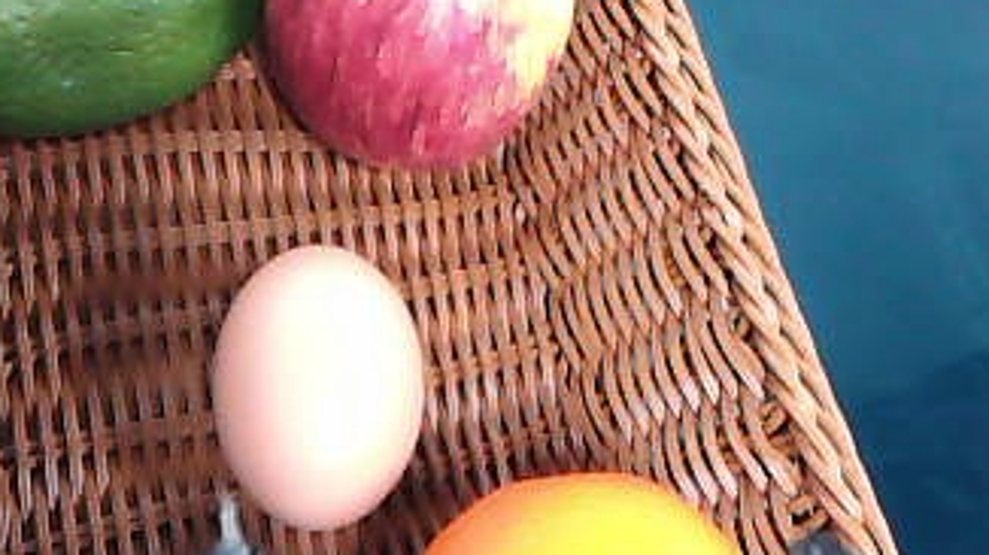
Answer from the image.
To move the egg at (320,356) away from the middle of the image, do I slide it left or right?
left
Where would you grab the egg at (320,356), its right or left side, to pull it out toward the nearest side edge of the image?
left
